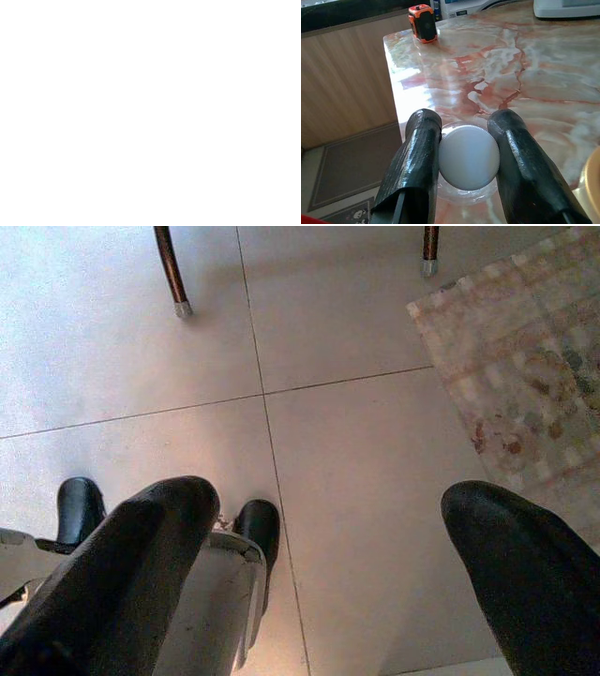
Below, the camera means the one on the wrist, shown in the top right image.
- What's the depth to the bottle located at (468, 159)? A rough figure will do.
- 8cm
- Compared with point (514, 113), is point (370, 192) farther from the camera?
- yes
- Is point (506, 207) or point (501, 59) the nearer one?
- point (506, 207)
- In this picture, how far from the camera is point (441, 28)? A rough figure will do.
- 66cm
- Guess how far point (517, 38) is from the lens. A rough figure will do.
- 51cm
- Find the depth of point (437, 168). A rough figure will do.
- 7cm
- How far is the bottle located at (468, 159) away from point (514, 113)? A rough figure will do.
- 3cm
